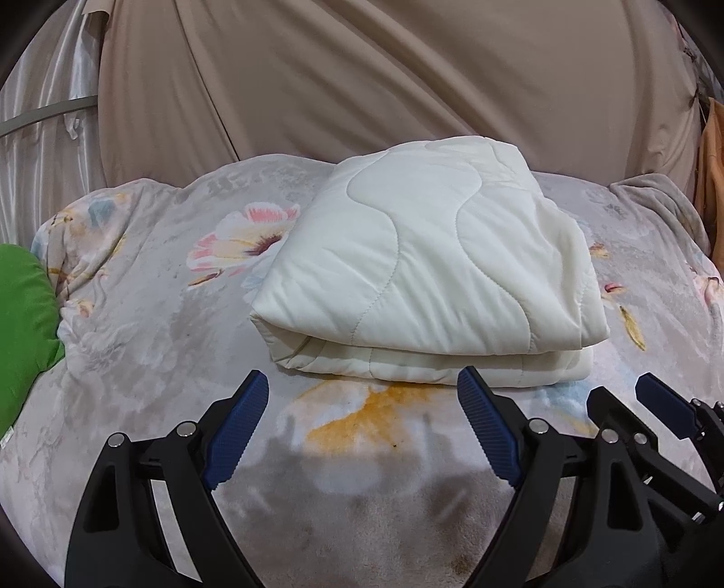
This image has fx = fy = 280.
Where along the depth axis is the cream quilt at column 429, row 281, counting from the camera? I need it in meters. 0.171
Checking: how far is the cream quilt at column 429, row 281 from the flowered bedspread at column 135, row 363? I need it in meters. 0.299
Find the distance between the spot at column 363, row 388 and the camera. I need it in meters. 0.212
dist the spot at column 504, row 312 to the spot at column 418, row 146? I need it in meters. 0.209
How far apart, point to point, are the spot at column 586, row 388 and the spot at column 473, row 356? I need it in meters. 0.126
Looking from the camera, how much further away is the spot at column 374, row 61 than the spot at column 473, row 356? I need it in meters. 0.189
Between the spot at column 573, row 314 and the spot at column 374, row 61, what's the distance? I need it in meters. 0.503
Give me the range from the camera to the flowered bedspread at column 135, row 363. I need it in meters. 0.222
